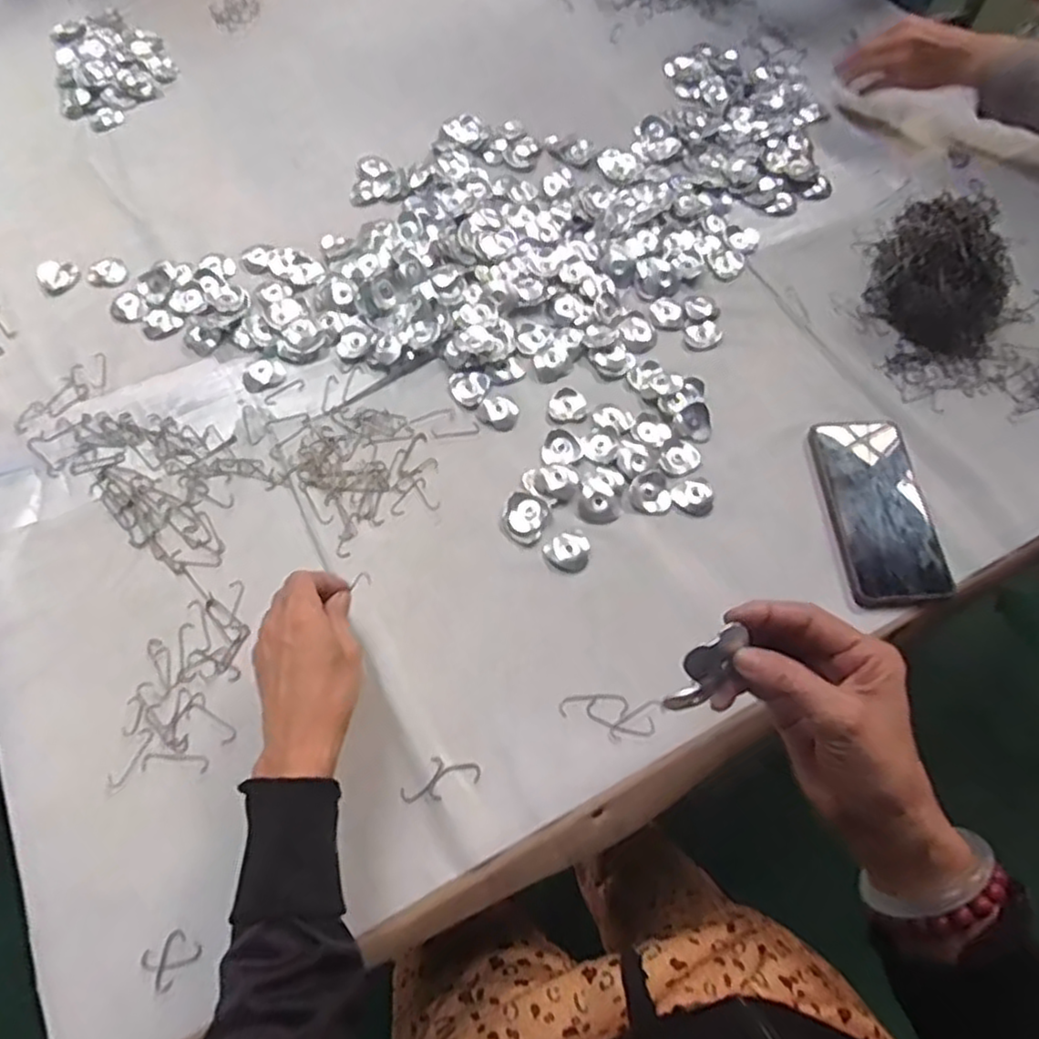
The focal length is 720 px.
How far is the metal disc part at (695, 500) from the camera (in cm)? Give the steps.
Edge pixels: (671, 496), (714, 496)
Physical size across the view ≈ 3.7 cm
Apparent size = 714 − 671 = 43 px
Depth = focal length × physical size / apparent size = 720 × 3.7 / 43 = 62.0 cm
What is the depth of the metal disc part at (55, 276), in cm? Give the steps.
Edge pixels: (36, 277), (80, 277)
Physical size across the view ≈ 4.4 cm
Apparent size = 80 − 36 = 44 px
Depth = focal length × physical size / apparent size = 720 × 4.4 / 44 = 72.0 cm
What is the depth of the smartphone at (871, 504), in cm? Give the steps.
Edge pixels: (852, 422), (908, 607)
Physical size across the view ≈ 16.2 cm
Apparent size = √((908 − 852)² + (607 − 422)²) = 193 px
Depth = focal length × physical size / apparent size = 720 × 16.2 / 193 = 60.4 cm
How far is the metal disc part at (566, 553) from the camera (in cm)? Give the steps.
Edge pixels: (542, 553), (590, 553)
Physical size across the view ≈ 4.0 cm
Apparent size = 590 − 542 = 48 px
Depth = focal length × physical size / apparent size = 720 × 4.0 / 48 = 60.0 cm
